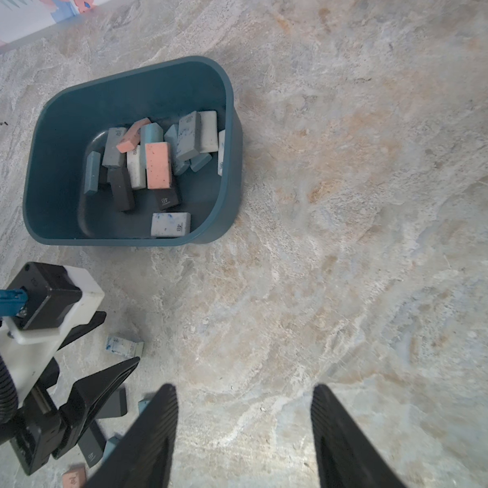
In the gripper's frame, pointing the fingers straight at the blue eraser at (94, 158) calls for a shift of 18 centimeters left and 3 centimeters up.
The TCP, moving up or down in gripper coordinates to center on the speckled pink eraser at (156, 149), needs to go 4 centimeters up.
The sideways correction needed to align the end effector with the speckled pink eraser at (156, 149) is 10 centimeters left.
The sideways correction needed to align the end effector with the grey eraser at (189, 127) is 6 centimeters left.
